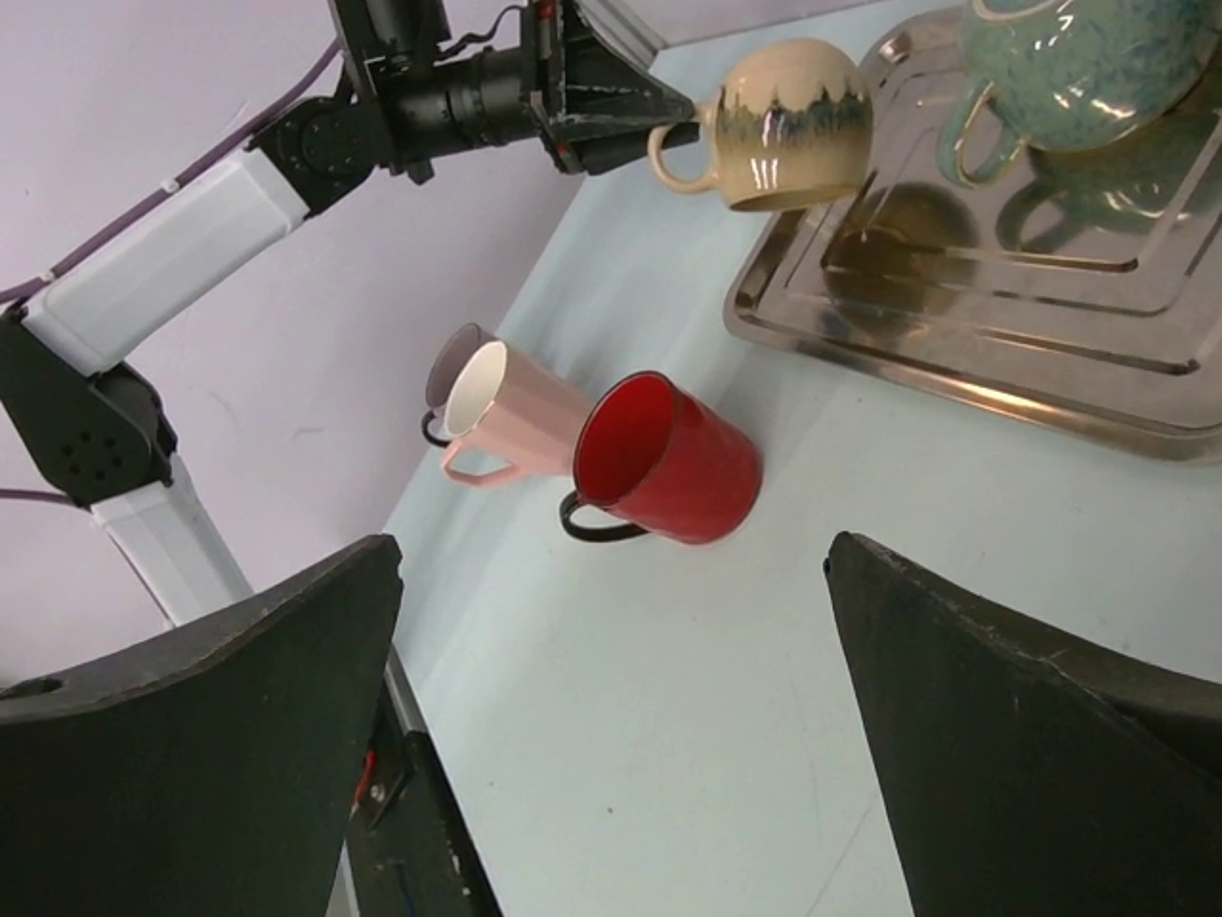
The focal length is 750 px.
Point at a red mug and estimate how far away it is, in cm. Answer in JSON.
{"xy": [659, 463], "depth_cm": 41.4}
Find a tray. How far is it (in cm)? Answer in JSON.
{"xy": [1051, 297], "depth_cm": 37.2}
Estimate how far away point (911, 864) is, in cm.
10.9
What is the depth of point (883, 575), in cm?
11.9
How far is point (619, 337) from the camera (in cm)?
67.6
